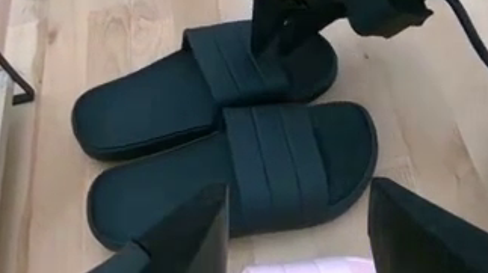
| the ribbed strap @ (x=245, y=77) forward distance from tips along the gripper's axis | 29.6cm |
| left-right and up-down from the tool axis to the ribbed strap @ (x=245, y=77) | left by 1.5cm, then down by 5.8cm |
